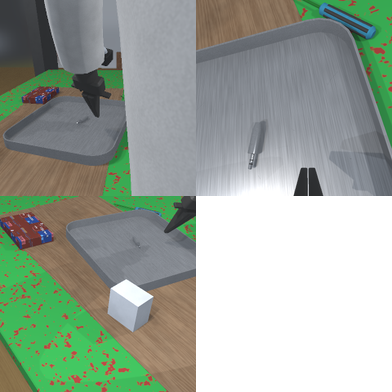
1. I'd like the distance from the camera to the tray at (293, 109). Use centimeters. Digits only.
18.4
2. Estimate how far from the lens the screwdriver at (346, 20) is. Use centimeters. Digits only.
19.6
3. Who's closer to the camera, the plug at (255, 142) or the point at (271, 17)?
plug at (255, 142)
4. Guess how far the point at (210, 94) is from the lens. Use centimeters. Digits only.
21.8
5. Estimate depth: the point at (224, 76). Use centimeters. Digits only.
22.3
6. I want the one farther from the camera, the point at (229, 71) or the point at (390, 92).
point at (229, 71)
